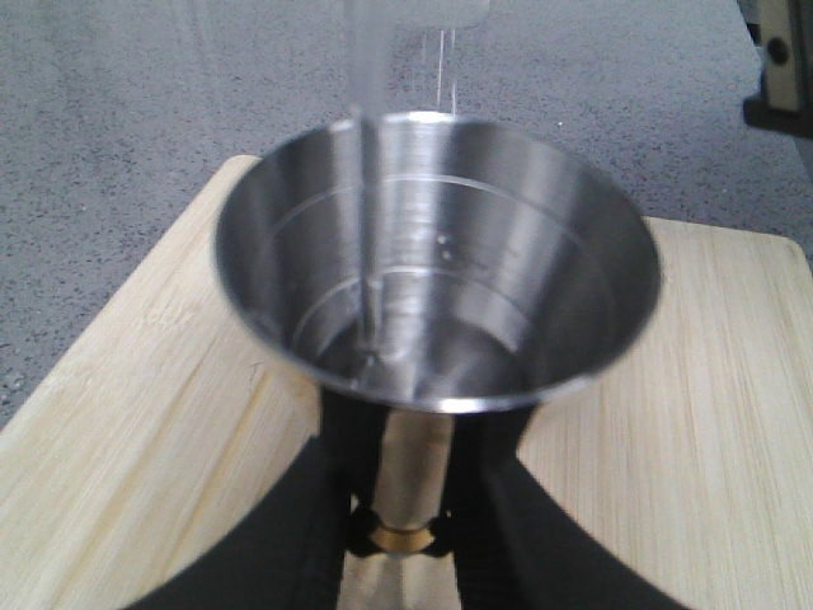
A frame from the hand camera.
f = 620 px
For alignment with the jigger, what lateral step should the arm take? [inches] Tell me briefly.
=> Maybe 0.2 in to the right.
